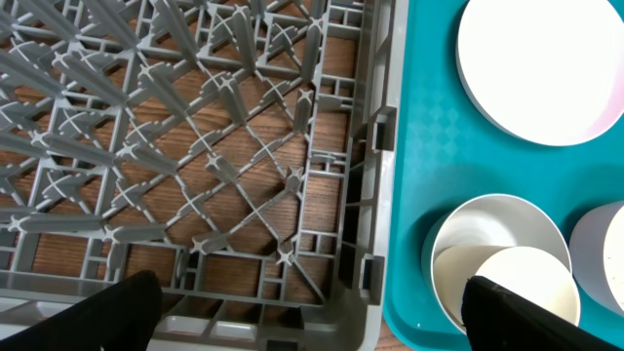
left/right + up/down from the gripper's centerline to the dish rack at 98,55
Answer in centimeters. Answer: Needs 18.5 centimetres left and 4.7 centimetres up to point at the dish rack at 98,55.
What side-to-side motion aligns the claw with the teal tray at 462,161? Answer in centimeters. Answer: My estimate is 14.7 centimetres right.
from the fingertips, is the white cup at 523,268 under 8 centimetres away
Write 1 for yes and 0 for no. Answer: 0
